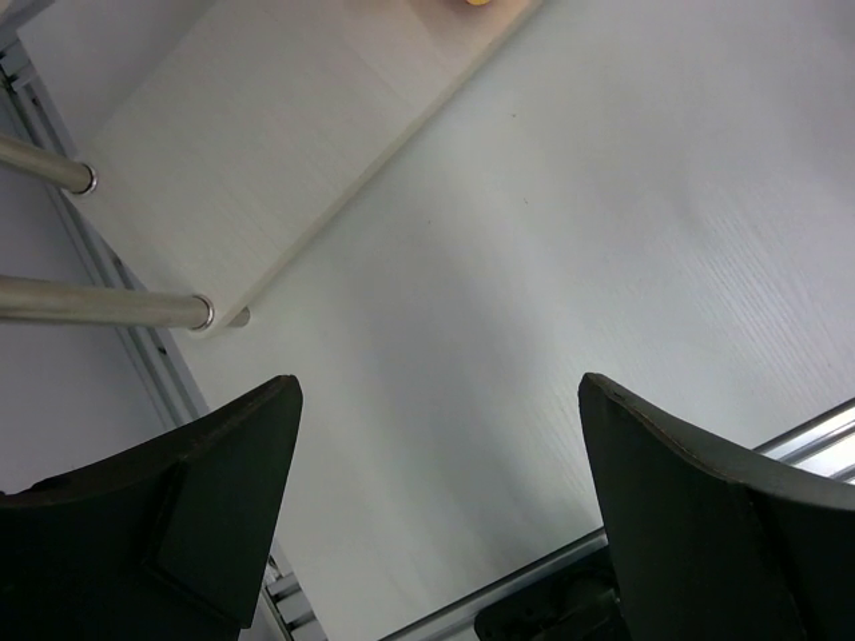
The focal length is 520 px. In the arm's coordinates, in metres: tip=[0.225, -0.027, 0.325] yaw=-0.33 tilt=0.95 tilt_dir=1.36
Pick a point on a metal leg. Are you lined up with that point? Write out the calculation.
Metal leg: at (36, 301)
Going straight down, the gripper lands at: (498, 369)
Offset right in the picture ≈ -0.224 m
Offset up in the picture ≈ 0.037 m
Picture right, in the arm's axes = (cos(yaw), sin(yaw)) = (cos(-0.33), sin(-0.33)) = (0.946, -0.324)
Picture up, in the arm's axes = (-sin(yaw), cos(yaw)) = (0.324, 0.946)
Move = offset right · picture right + offset up · picture up = -0.224 · (0.946, -0.324) + 0.037 · (0.324, 0.946) = (-0.200, 0.108) m
New position = tip + move = (0.225, -0.027) + (-0.200, 0.108) = (0.025, 0.081) m
Length of the move = √((-0.200)² + 0.108²) = 0.227 m
Lined up (within 0.02 m)? 0.227 ≥ 0.02, so no
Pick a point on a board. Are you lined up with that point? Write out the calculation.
Board: at (281, 103)
Going straight down, the gripper lands at: (498, 369)
Offset right in the picture ≈ -0.169 m
Offset up in the picture ≈ 0.215 m
Picture right, in the arm's axes = (cos(yaw), sin(yaw)) = (cos(-0.33), sin(-0.33)) = (0.946, -0.324)
Picture up, in the arm's axes = (-sin(yaw), cos(yaw)) = (0.324, 0.946)
Move = offset right · picture right + offset up · picture up = -0.169 · (0.946, -0.324) + 0.215 · (0.324, 0.946) = (-0.090, 0.258) m
New position = tip + move = (0.225, -0.027) + (-0.090, 0.258) = (0.135, 0.231) m
Length of the move = √((-0.090)² + 0.258²) = 0.273 m
Lined up (within 0.02 m)? 0.273 ≥ 0.02, so no
